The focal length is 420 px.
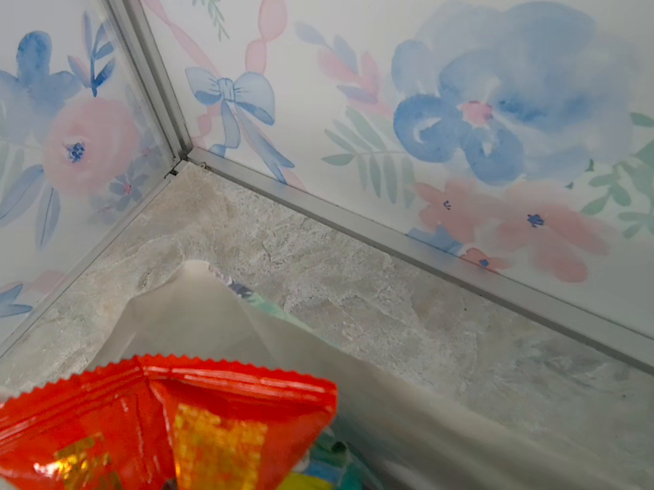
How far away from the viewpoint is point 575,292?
430 millimetres

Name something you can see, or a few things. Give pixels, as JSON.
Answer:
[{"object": "red pouch", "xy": [152, 429]}]

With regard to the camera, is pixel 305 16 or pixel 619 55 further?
pixel 305 16

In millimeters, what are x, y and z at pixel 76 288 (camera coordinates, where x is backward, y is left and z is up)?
(-456, 310, -50)

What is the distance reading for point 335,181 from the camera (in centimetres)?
50.0

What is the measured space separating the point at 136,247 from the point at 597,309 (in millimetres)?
460

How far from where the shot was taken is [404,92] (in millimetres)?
381

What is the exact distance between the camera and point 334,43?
0.382m

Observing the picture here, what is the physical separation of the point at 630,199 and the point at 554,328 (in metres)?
0.114

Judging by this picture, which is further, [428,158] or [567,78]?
[428,158]

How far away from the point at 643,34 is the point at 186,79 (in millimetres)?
426

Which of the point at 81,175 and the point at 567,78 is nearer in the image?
the point at 567,78

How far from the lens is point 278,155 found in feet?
1.725

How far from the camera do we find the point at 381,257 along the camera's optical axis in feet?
1.505

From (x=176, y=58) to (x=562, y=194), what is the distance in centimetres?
42.0

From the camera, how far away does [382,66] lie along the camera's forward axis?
0.374m

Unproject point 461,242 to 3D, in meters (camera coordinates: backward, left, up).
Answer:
(-0.461, -0.121, 0.001)

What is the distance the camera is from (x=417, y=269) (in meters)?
0.449
